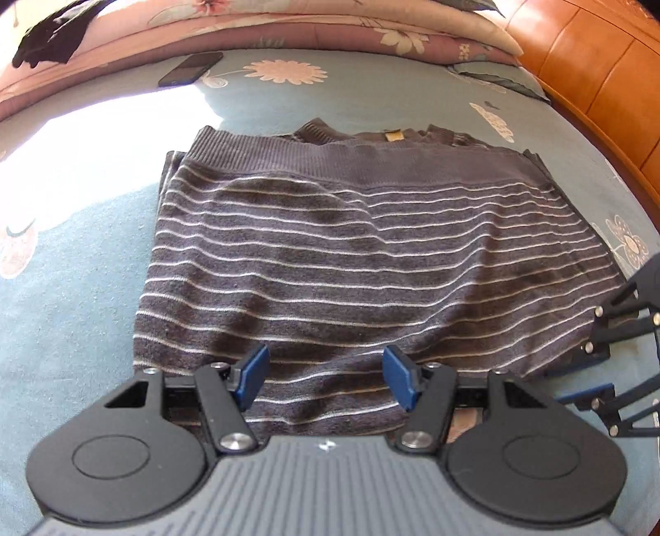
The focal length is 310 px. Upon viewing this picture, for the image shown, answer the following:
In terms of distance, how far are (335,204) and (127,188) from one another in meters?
0.213

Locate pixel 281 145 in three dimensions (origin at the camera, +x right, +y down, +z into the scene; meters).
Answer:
(-0.045, -0.134, 0.287)

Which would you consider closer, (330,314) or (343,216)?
(330,314)

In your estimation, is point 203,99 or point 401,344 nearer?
point 401,344

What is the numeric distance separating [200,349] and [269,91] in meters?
0.401

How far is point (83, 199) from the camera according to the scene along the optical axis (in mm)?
244

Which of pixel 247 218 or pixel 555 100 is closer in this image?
pixel 247 218

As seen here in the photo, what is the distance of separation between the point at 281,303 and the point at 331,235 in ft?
0.240

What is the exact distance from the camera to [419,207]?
0.275m

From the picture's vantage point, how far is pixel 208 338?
163 millimetres

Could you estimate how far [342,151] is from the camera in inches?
11.69

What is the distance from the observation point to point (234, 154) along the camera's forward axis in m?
0.268

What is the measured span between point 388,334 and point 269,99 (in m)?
0.366

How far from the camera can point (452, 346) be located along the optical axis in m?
0.200

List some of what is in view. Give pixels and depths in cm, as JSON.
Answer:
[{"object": "bed", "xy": [74, 256], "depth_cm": 20.7}]

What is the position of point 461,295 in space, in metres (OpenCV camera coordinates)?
(0.105, 0.013, 0.224)

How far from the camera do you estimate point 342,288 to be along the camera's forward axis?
0.699 feet

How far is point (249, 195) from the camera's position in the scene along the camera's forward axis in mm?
244
